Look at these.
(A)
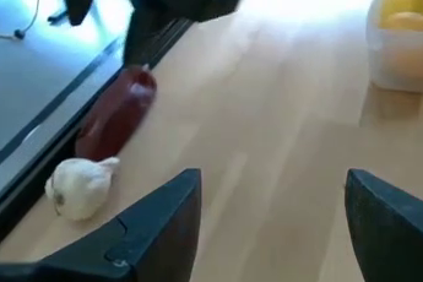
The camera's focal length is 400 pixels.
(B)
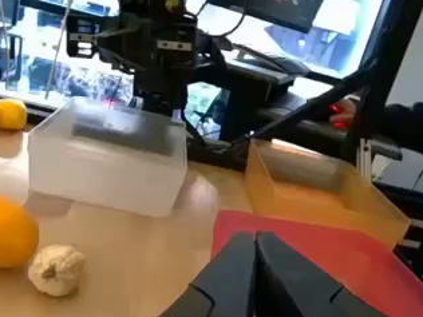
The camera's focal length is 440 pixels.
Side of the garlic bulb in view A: left.
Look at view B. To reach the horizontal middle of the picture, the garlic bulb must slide right.
